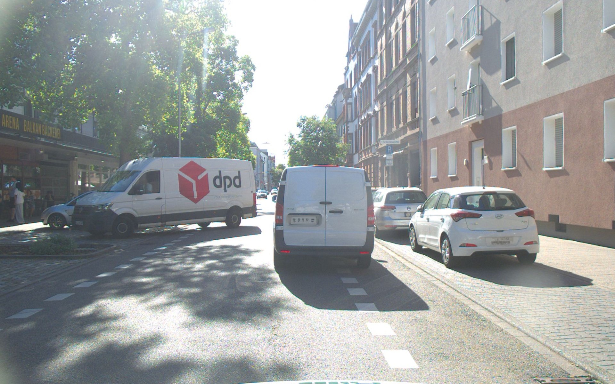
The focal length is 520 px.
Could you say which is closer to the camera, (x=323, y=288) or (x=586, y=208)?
(x=323, y=288)

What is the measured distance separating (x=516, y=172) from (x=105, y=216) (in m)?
13.0

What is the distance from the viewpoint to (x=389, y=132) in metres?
38.1

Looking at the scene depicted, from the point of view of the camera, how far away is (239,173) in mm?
19895

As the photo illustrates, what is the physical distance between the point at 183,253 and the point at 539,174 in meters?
10.2

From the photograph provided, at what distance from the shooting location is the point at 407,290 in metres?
7.77

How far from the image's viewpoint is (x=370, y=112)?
4560 cm

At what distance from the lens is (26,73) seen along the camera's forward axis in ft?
42.7

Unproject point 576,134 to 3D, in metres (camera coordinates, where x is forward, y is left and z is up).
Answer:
(13.10, -6.69, 1.31)

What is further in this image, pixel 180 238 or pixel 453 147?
pixel 453 147

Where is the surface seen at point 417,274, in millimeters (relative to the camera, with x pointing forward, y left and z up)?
(9388, -1900, -1481)

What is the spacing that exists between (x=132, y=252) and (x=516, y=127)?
12.2 metres

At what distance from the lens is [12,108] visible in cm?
1329

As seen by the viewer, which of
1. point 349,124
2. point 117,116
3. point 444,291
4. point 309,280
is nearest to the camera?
point 444,291

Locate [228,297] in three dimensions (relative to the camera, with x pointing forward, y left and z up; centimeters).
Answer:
(728, 119, -145)

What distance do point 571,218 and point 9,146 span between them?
24.2 meters

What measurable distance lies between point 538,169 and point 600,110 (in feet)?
10.6

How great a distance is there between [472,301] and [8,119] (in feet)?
69.4

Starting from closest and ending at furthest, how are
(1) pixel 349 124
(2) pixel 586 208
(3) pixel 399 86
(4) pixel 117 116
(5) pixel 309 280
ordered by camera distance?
1. (5) pixel 309 280
2. (2) pixel 586 208
3. (4) pixel 117 116
4. (3) pixel 399 86
5. (1) pixel 349 124

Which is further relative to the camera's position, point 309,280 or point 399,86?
point 399,86

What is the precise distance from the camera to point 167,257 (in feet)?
38.7

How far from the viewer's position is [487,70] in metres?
18.9

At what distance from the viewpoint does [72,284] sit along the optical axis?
8699 mm
